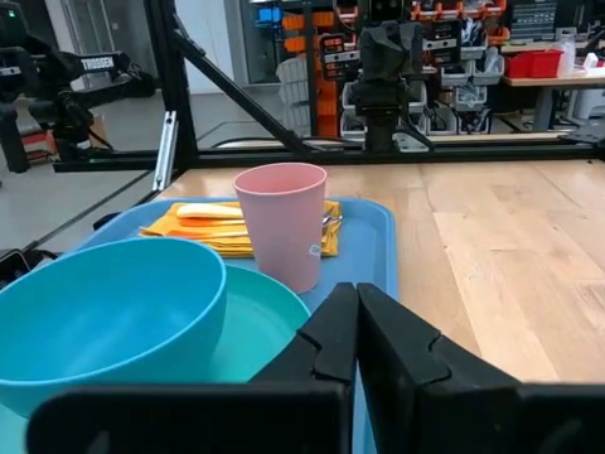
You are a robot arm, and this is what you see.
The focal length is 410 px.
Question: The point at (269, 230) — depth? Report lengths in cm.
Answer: 33.3 centimeters

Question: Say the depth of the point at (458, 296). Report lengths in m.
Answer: 0.367 meters

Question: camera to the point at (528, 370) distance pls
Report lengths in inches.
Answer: 11.2 inches

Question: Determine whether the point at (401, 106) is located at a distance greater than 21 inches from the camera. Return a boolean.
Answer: true

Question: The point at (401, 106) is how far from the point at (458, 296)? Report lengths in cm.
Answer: 41.0 centimeters

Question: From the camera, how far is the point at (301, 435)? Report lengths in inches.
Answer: 1.4 inches

